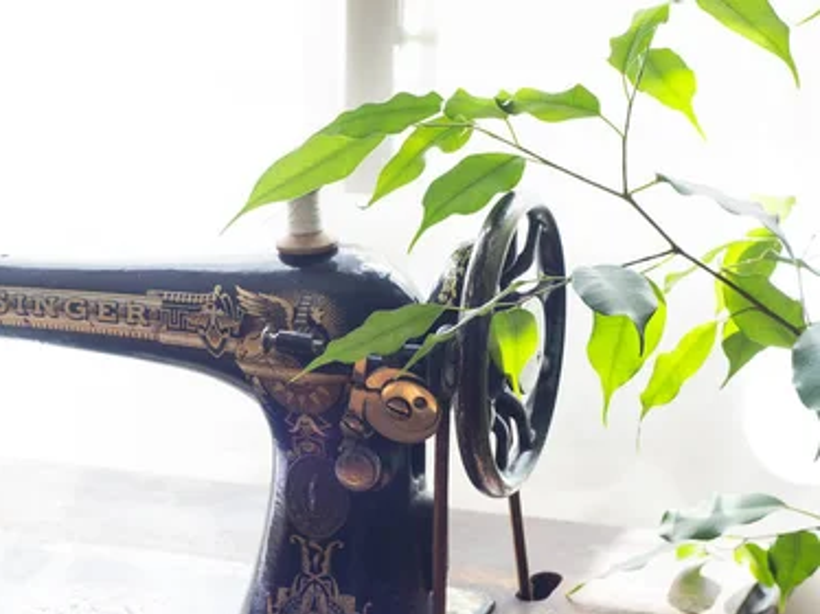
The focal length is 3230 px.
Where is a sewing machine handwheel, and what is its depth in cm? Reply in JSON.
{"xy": [481, 382], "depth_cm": 143.0}
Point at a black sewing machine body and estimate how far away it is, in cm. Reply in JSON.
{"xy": [237, 336], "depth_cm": 151.7}
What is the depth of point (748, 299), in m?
1.354
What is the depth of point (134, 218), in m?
1.867
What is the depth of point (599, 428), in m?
1.798
